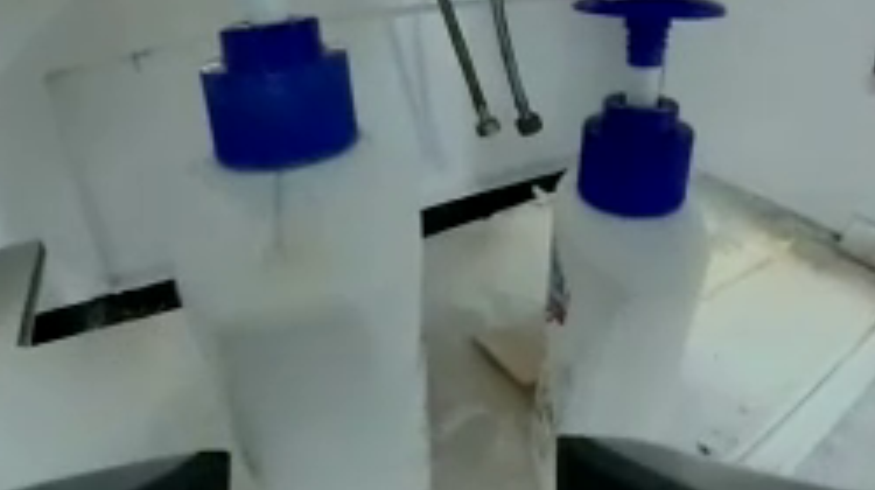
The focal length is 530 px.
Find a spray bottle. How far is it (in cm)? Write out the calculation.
Pixel: (299, 232)
Edges: (176, 253), (417, 239)
Apparent size = √((417 − 176)² + (253 − 239)²) = 241 px
Actual size ≈ 4.4 cm
Depth = focal length × actual size / apparent size = 530 × 4.4 / 241 = 9.7 cm
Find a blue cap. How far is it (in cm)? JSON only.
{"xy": [631, 169], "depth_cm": 12.4}
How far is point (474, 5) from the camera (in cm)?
56.5
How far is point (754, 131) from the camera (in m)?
0.35
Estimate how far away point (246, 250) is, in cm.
8.6
